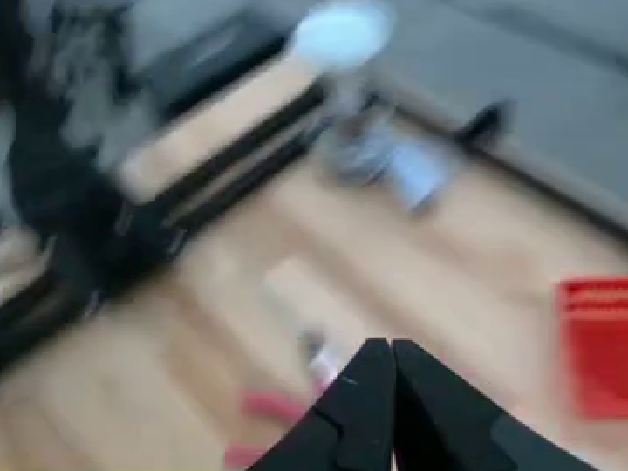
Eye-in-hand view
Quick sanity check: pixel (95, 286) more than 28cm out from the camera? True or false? True
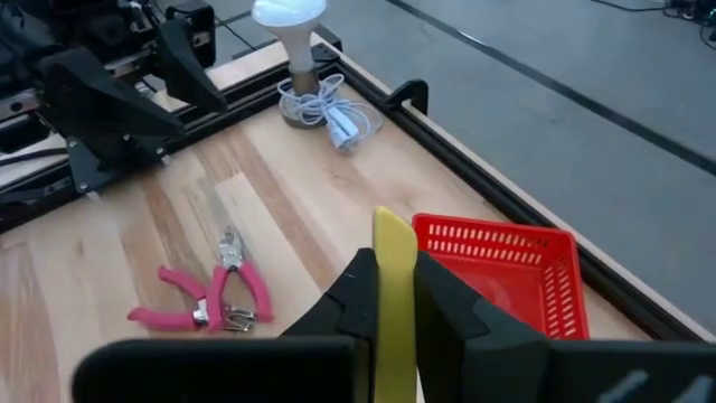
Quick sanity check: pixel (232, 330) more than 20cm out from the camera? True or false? True
